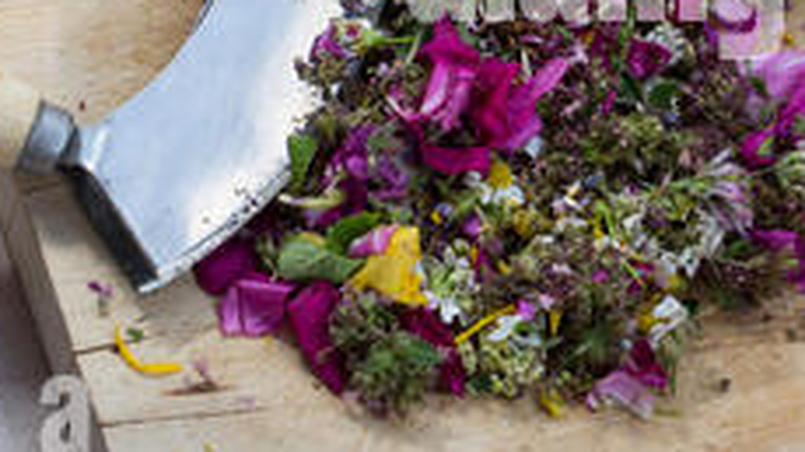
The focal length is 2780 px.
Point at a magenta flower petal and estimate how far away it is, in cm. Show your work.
Pixel: (316, 331)
Edges: (309, 289), (334, 390)
Size in the image = sqrt((334 - 309)^2 + (390 - 289)^2) = 104 px
Physical size ≈ 2.5 cm
Depth = focal length * physical size / size in the image = 2780 * 2.5 / 104 = 66.8 cm
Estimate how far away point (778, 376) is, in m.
0.681
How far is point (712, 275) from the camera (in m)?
0.678
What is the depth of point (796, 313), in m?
0.686
